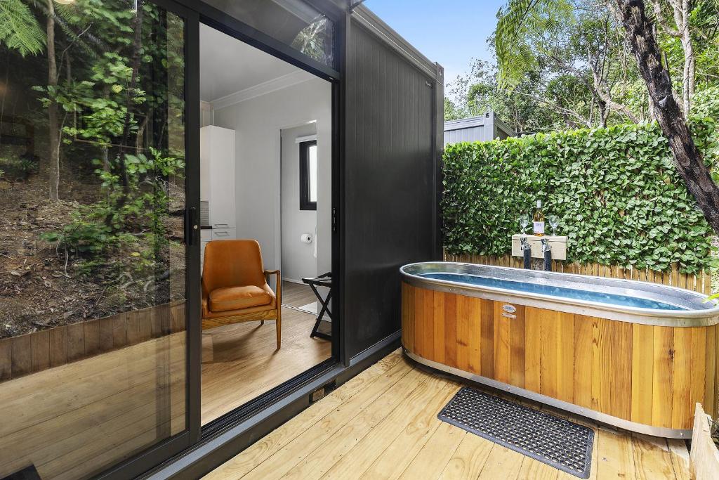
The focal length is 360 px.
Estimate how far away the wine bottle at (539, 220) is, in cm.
327.5
